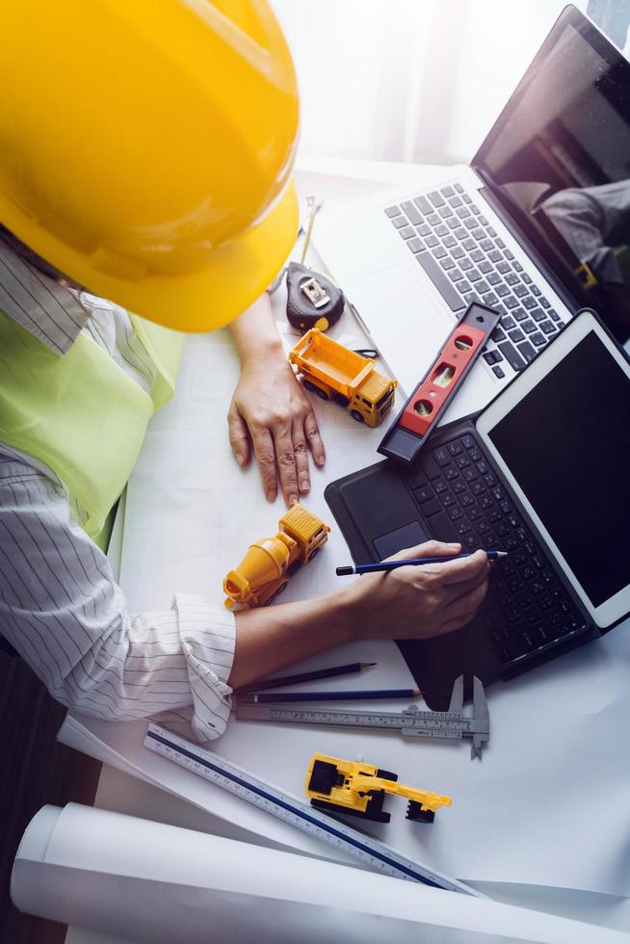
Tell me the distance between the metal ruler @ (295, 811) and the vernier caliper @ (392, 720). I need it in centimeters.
11.7 centimeters
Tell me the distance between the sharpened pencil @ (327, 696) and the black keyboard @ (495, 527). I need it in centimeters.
23.0 centimeters
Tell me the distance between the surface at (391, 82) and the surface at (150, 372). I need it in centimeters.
53.5 centimeters
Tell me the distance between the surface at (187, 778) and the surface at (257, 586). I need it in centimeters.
18.1 centimeters
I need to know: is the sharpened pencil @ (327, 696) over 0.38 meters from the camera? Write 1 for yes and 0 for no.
1
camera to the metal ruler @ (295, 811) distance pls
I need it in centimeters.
85.6 centimeters
